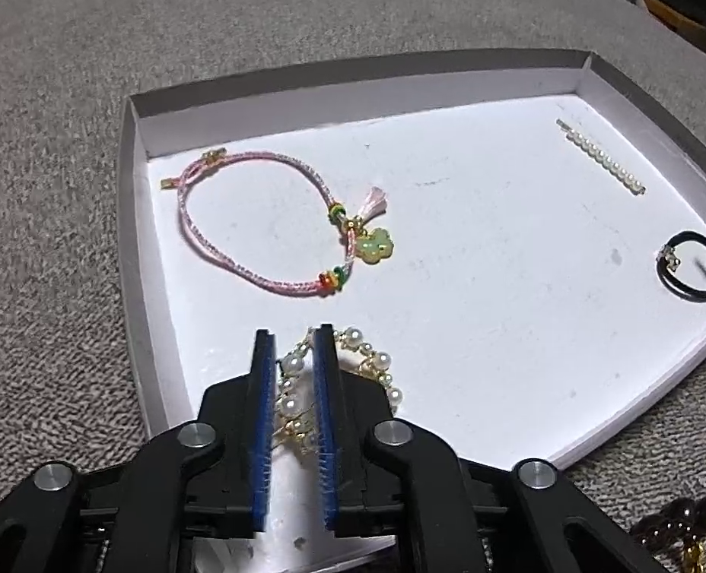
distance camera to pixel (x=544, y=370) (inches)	6
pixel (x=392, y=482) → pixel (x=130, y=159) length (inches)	6
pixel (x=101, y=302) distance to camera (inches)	6
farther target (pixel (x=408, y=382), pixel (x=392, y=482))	pixel (x=408, y=382)
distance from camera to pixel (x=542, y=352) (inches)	6
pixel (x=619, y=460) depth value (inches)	5
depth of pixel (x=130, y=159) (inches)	6
